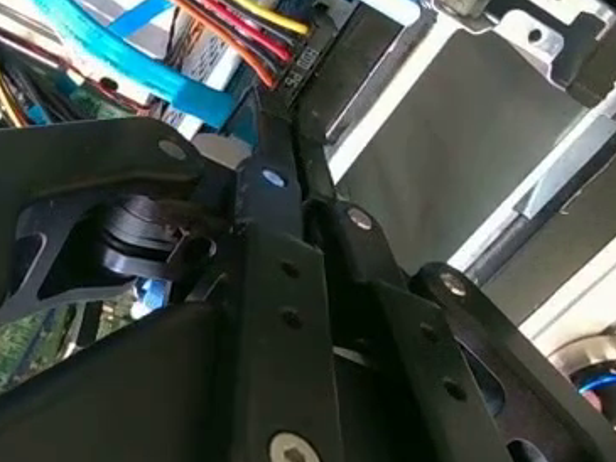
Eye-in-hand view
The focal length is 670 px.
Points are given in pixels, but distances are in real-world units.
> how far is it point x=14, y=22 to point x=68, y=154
About 23.4 cm
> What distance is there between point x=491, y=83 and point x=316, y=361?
About 18.1 cm
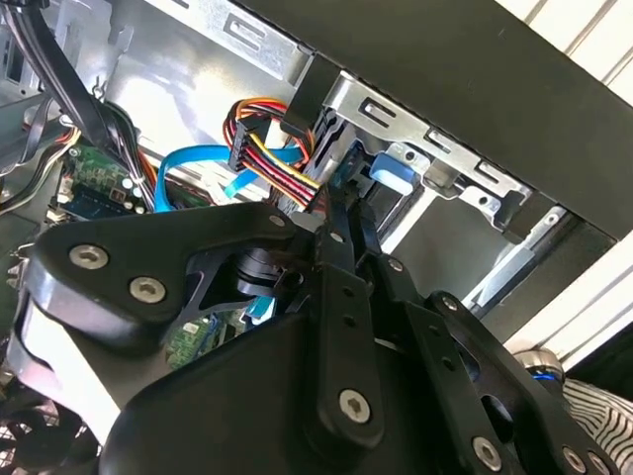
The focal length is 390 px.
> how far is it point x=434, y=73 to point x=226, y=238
About 7.8 cm
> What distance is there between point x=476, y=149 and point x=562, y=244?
About 5.5 cm
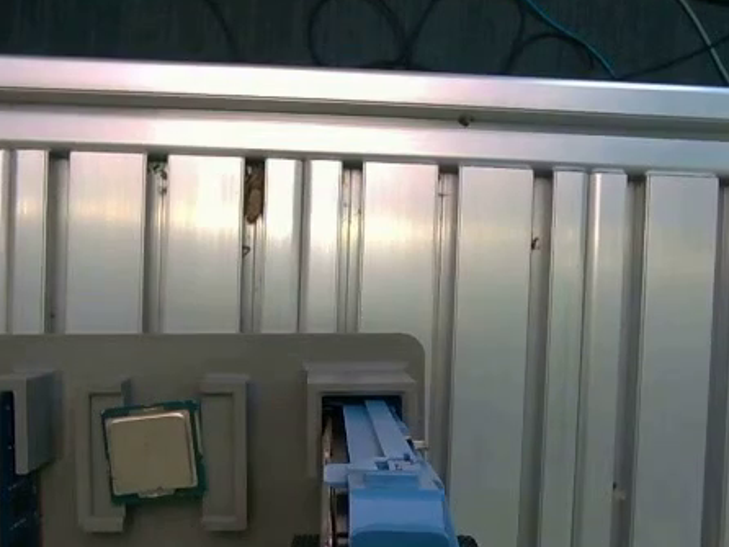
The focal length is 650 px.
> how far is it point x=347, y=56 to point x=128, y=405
About 98.0 cm
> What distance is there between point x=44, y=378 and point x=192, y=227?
About 8.2 cm
